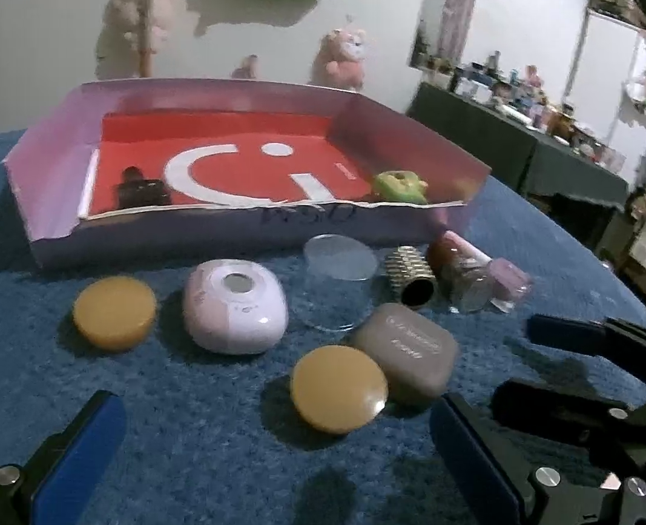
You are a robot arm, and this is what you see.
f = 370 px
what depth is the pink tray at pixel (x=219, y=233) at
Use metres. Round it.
Its depth is about 0.20 metres.

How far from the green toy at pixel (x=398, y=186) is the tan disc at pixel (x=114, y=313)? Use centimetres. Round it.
22 centimetres or so.

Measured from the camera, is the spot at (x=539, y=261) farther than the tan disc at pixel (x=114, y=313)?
yes

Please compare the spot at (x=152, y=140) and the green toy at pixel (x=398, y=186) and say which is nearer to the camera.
It looks like the green toy at pixel (x=398, y=186) is nearer.

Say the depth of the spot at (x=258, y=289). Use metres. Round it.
0.16 metres or so.

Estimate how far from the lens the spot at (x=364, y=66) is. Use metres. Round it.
The spot at (x=364, y=66) sits about 1.40 metres away.

